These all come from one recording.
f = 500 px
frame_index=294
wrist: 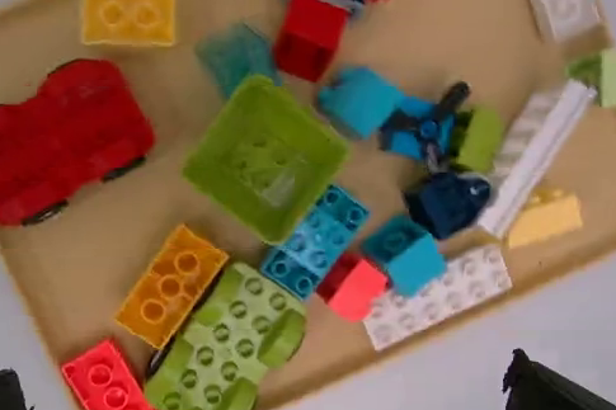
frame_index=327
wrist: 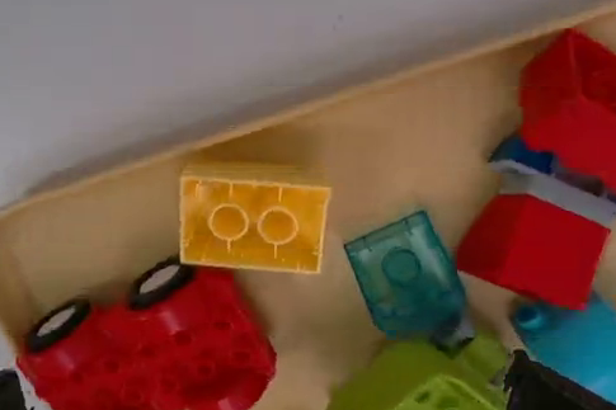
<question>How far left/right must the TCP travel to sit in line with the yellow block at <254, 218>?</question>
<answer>Left: 0.4 cm</answer>
